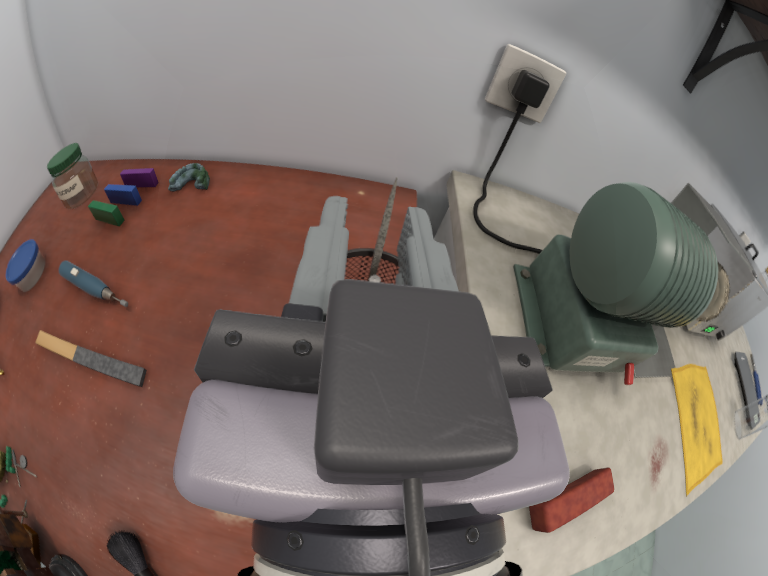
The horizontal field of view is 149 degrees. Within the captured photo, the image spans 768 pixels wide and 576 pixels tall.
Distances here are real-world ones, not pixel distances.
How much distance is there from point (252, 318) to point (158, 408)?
0.244m

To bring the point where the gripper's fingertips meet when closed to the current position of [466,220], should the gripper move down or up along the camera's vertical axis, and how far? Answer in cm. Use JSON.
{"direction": "up", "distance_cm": 4.7}

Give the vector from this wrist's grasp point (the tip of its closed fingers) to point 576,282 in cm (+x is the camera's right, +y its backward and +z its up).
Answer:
(17.4, -6.8, -2.9)

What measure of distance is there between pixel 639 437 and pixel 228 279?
506 millimetres

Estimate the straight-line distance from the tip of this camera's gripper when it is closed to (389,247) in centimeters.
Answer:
20.7

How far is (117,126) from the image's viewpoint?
31.6 centimetres

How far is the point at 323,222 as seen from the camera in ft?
0.407

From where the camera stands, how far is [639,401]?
24.8cm

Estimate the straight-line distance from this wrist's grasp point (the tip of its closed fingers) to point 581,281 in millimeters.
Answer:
185

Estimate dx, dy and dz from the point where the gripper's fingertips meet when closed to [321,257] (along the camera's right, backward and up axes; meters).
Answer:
(-0.017, 0.048, -0.023)

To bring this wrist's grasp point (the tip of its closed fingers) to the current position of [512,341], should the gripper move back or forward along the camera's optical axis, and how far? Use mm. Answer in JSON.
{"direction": "back", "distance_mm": 73}

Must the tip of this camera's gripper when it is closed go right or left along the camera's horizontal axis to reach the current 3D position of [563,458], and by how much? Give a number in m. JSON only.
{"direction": "right", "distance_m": 0.051}

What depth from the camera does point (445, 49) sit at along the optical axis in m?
0.260

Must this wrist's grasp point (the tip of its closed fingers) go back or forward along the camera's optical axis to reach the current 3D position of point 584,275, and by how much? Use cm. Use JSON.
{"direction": "forward", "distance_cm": 5.3}

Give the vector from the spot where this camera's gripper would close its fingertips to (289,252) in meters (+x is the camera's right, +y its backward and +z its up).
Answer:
(-0.103, -0.173, 0.007)

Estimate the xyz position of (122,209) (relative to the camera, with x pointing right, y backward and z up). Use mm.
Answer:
(-393, -311, 118)

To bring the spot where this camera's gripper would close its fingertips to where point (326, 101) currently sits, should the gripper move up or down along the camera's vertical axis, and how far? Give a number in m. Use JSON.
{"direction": "up", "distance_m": 0.209}

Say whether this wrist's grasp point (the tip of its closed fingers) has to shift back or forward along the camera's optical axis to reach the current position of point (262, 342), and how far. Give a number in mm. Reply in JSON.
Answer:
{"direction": "back", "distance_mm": 88}

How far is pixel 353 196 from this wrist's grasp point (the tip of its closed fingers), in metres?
0.266

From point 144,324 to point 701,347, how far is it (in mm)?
897
